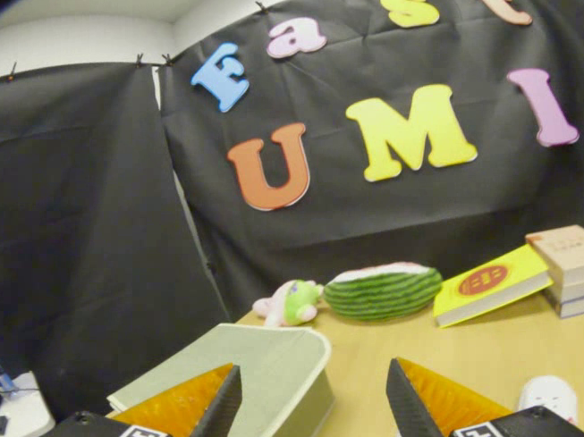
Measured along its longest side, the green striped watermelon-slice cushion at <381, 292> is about 296 millimeters.
